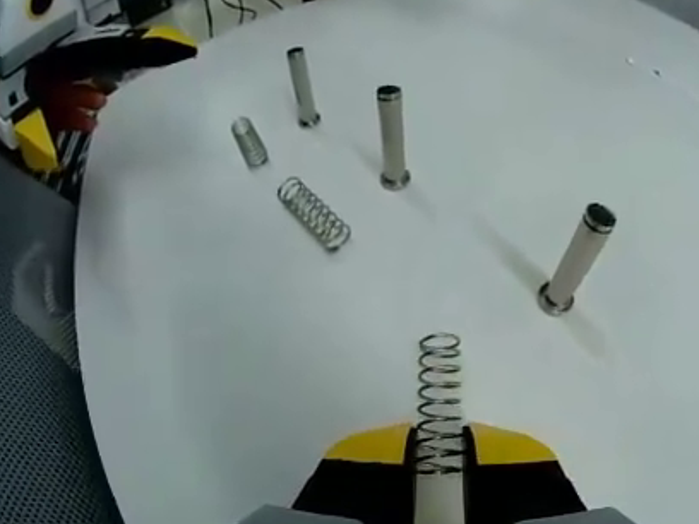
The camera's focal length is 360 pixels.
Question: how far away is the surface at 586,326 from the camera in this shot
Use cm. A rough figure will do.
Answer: roughly 13 cm

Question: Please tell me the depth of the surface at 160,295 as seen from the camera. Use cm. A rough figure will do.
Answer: roughly 18 cm

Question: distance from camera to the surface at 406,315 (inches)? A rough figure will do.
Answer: roughly 6 in

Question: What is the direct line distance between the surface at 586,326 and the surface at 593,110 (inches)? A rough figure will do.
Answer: roughly 8 in

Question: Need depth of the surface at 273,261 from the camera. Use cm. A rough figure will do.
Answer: roughly 18 cm

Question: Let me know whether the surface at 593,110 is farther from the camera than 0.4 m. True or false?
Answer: false

